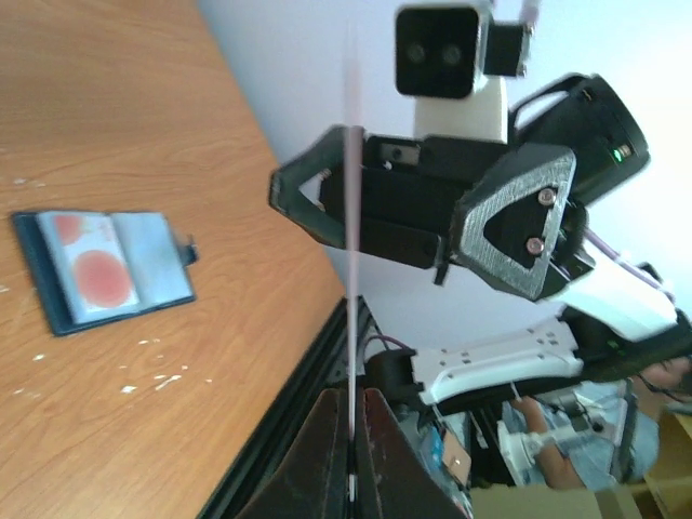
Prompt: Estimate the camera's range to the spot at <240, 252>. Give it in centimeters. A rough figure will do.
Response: 58 cm

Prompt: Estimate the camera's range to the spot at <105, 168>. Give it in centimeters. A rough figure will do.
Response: 43 cm

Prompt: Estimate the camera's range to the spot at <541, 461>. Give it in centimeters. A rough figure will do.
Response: 134 cm

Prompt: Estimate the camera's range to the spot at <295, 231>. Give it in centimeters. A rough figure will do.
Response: 75 cm

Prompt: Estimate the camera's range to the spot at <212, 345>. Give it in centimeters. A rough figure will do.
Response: 46 cm

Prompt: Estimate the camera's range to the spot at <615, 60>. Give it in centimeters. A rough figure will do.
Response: 64 cm

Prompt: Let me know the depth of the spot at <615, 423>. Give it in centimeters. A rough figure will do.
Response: 78 cm

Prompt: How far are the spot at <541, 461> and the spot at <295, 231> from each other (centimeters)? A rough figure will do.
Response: 116 cm

